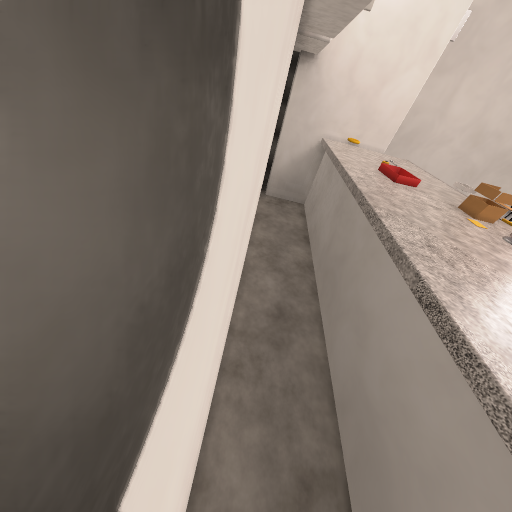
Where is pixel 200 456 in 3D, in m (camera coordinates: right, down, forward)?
(-0.251, 0.906, 0.898)

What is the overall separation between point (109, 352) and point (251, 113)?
28.3 centimetres

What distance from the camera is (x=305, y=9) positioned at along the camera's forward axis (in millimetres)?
1003

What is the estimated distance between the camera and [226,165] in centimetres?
1.9

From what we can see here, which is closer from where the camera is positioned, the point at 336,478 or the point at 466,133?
the point at 336,478

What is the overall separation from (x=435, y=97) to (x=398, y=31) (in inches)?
42.86

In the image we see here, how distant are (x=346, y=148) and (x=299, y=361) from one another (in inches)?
89.05

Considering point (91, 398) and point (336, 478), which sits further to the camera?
point (336, 478)

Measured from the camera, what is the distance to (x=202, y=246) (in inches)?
21.78

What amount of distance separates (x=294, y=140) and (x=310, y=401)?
2.732 meters

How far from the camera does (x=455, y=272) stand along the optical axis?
29.13 inches

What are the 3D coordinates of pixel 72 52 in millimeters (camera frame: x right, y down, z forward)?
(-106, -117, 115)

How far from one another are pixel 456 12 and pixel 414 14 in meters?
0.352

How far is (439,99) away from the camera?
2496 mm

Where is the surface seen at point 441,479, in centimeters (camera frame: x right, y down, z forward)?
(52.1, 62.8, 55.8)

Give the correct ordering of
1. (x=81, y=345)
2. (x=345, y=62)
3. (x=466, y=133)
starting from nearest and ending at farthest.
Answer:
(x=81, y=345)
(x=345, y=62)
(x=466, y=133)

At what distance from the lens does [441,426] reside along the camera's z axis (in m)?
0.587

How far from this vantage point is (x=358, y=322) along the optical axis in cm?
107.9

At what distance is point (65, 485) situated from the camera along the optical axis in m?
0.199

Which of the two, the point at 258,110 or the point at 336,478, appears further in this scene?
the point at 336,478

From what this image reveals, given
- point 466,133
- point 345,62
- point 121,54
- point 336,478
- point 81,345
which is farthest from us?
point 466,133

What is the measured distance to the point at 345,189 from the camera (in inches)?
64.66

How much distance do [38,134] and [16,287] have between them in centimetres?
8.6
